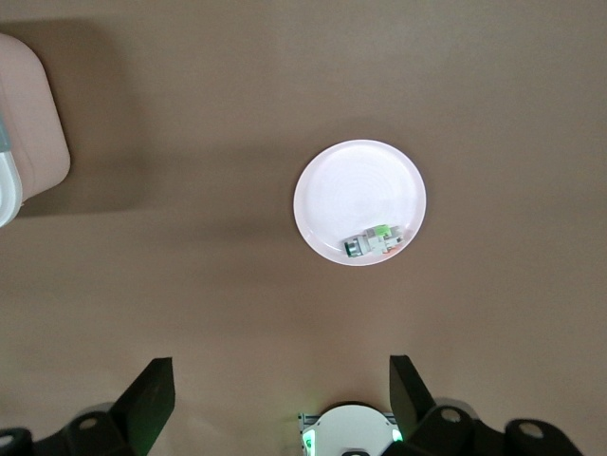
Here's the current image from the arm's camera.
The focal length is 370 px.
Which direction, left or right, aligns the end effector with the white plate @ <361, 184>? right
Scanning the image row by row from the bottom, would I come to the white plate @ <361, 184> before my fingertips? no
